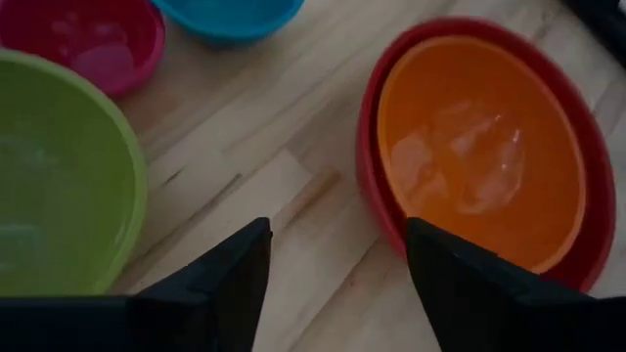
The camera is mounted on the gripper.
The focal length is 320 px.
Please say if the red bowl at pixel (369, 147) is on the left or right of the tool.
right

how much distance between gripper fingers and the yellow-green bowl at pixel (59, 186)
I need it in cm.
26 centimeters

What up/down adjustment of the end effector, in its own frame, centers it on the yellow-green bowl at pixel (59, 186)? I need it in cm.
down by 4 centimeters

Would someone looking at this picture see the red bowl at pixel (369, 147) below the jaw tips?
no

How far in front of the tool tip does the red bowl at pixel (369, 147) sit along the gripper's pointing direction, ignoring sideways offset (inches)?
6 inches

